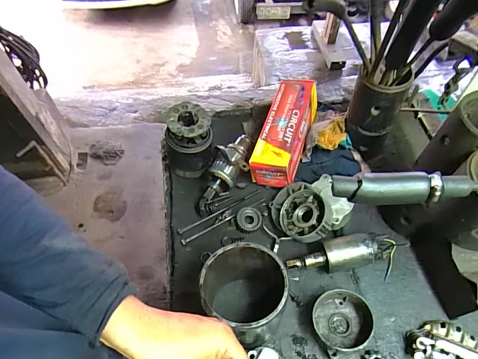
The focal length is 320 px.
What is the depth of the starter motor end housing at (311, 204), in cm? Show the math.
Opposite edges: (284, 234), (347, 198)
Physical size ≈ 11.9 cm
Size in the image = √((347 - 284)² + (234 - 198)²) = 73 px
Depth = focal length × physical size / size in the image = 320 × 11.9 / 73 = 52.2 cm
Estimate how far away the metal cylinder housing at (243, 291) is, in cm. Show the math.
Opposite edges: (198, 285), (288, 285)
Physical size ≈ 12.2 cm
Size in the image = 288 - 198 = 90 px
Depth = focal length × physical size / size in the image = 320 × 12.2 / 90 = 43.4 cm
